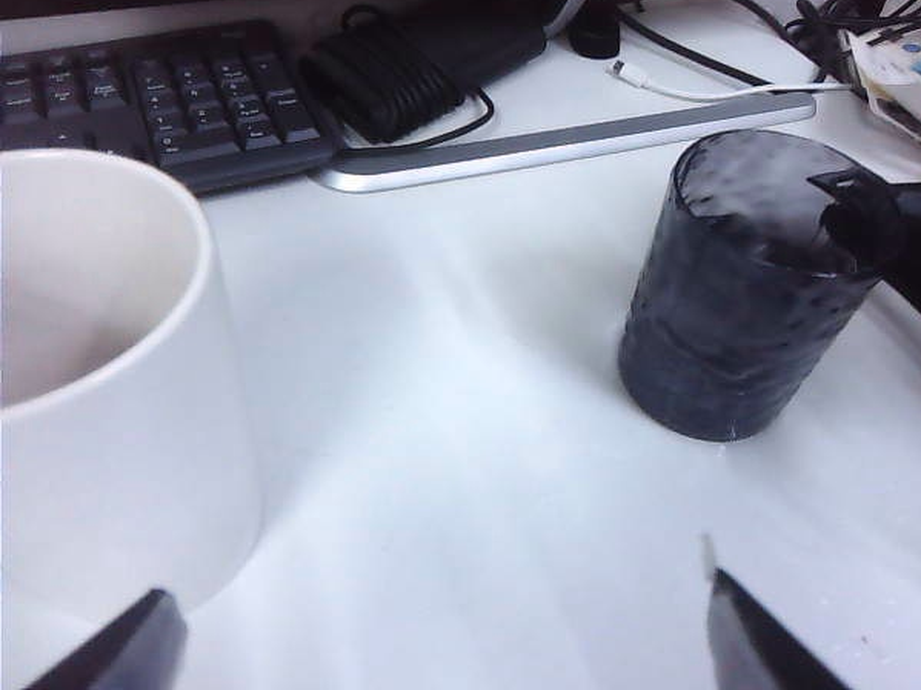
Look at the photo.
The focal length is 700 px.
Question: Slicing the image top to bottom at a point between the white cup at <131, 478> and the black cup at <777, 232>, would the white cup at <131, 478> be in the right or left half?
(A) right (B) left
Answer: B

Question: If y grows downward from the top of the photo, does the black cup at <777, 232> have a bigger y than the white cup at <131, 478>?
(A) no (B) yes
Answer: A

Question: Would shifting the black cup at <777, 232> a little to the left in the picture bring it closer to the white cup at <131, 478> there?
(A) no (B) yes
Answer: B

Question: After exchanging the positions of the black cup at <777, 232> and the white cup at <131, 478>, would the camera see the white cup at <131, 478> as the more distant of the two?
(A) no (B) yes
Answer: B

Question: A time-of-flight sensor at the camera times light round trips. Which gives the longer round trip: the white cup at <131, 478> or the black cup at <777, 232>?
(A) the black cup (B) the white cup
Answer: A

